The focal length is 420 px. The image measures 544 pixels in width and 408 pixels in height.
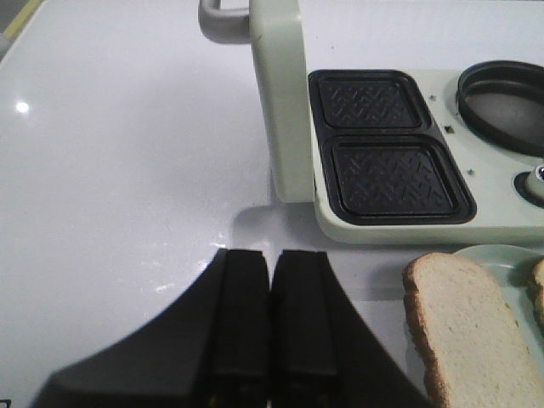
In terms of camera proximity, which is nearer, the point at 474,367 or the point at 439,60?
the point at 474,367

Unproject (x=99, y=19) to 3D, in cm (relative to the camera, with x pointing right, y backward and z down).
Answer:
(-29.8, -72.4, -28.6)

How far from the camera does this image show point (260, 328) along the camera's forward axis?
8.3 centimetres

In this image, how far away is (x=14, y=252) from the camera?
1.338 ft

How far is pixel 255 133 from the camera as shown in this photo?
0.542 metres

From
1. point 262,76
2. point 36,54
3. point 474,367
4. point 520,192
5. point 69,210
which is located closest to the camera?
point 262,76

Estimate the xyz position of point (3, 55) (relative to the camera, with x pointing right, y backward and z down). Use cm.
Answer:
(-41.2, -64.3, -19.8)

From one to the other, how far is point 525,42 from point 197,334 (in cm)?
83.1

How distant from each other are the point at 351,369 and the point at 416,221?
32.6cm

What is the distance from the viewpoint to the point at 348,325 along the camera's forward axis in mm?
84

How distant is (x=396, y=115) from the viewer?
19.07 inches

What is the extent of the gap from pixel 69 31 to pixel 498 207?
0.678m

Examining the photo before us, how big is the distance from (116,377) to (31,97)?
0.610 m

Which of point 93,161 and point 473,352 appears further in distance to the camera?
point 93,161

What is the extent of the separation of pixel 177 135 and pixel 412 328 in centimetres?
35.4

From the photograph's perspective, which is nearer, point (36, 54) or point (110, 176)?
point (110, 176)

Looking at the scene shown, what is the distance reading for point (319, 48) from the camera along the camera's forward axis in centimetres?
68.0

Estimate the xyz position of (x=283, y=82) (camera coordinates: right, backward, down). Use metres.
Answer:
(0.007, -0.260, -0.064)

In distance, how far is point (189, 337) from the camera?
0.245 feet

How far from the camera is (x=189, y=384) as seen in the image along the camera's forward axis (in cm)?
6.2

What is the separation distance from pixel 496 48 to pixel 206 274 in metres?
0.758

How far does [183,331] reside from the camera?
7.7 cm

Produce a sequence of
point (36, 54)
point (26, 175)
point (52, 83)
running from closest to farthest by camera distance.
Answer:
point (26, 175) < point (52, 83) < point (36, 54)
